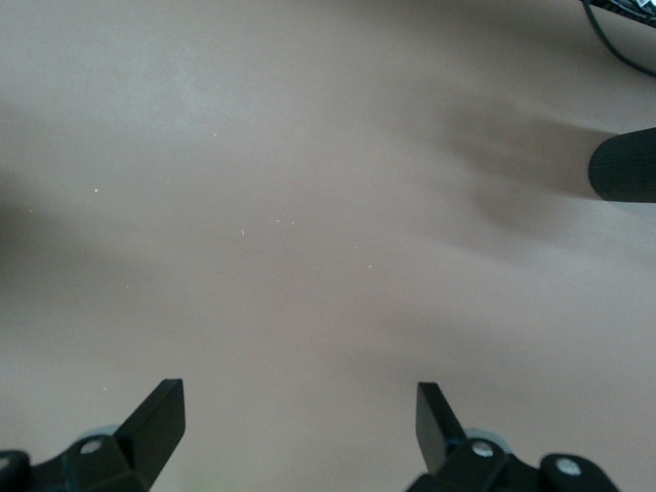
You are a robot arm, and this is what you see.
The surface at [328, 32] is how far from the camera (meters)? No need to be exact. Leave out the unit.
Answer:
0.55
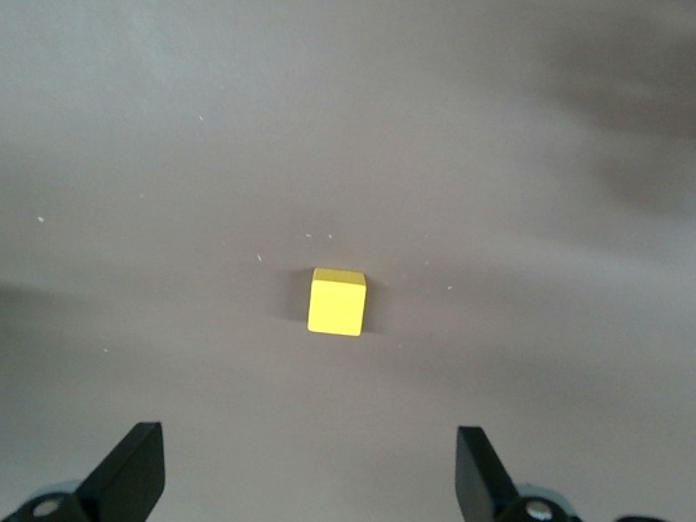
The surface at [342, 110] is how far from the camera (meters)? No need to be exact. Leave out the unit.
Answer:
0.47
